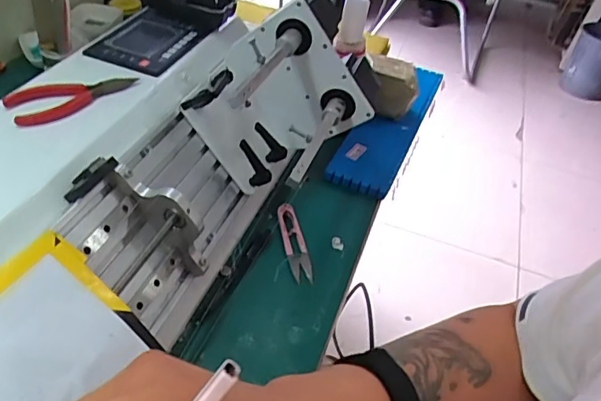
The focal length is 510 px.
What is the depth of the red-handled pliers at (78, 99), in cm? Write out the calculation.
Opposite edges: (4, 107), (138, 80)
Real size across the view ≈ 12.8 cm
Size in the image = √((138 − 4)² + (107 − 80)²) = 137 px
Distance = focal length × real size / size in the image = 510 × 12.8 / 137 = 47.6 cm
